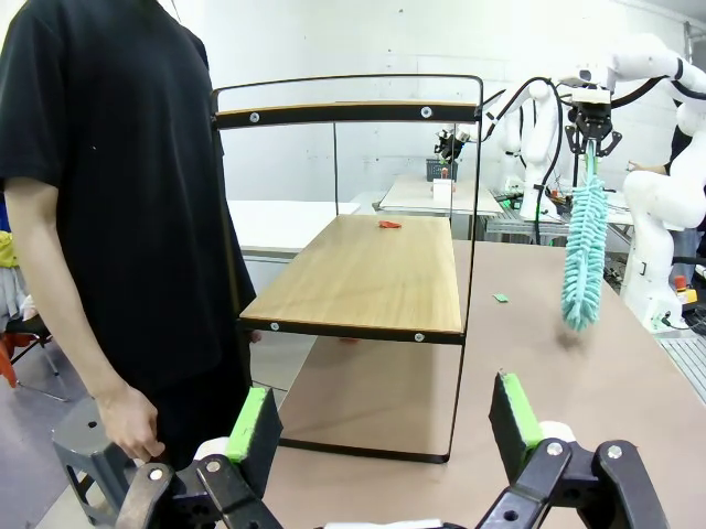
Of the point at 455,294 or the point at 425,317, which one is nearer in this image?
the point at 425,317

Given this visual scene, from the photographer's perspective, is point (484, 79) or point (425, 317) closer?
point (425, 317)

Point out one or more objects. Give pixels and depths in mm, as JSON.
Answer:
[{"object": "person", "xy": [121, 198], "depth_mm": 421}]

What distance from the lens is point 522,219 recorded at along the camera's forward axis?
1929 mm

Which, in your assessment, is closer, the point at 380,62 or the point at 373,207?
the point at 373,207

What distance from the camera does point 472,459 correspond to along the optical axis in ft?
1.246

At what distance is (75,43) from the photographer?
1.066ft

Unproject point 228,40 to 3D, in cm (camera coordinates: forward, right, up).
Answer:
(195.3, -71.5, 132.3)

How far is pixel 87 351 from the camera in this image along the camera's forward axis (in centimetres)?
40.4

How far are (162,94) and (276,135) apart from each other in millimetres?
2608

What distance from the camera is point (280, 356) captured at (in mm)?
2067

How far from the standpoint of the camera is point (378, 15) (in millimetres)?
2996

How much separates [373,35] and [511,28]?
4.000ft

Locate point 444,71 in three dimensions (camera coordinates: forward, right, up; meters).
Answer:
(3.087, 0.777, 1.716)

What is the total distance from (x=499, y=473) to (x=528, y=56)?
3.543 m

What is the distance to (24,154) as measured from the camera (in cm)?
30.1

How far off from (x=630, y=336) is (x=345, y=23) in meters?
3.420

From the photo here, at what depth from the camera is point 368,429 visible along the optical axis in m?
0.431
